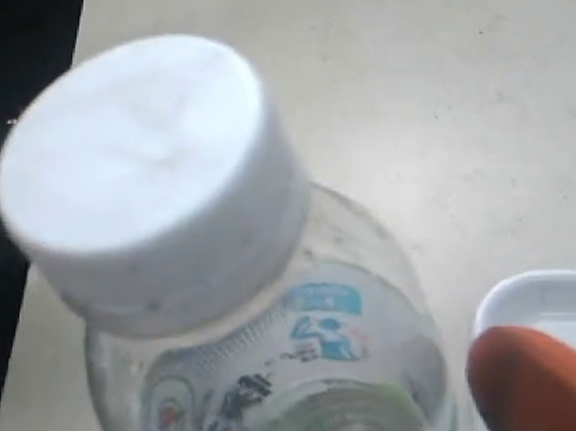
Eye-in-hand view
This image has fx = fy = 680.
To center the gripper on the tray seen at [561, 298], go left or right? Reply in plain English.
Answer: Should be right.
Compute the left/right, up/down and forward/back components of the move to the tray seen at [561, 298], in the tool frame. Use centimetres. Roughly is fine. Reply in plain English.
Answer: The gripper should go 14 cm to the right, 6 cm down and 16 cm forward.
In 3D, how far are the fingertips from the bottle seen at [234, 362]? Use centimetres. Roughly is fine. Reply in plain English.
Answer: 2 cm.
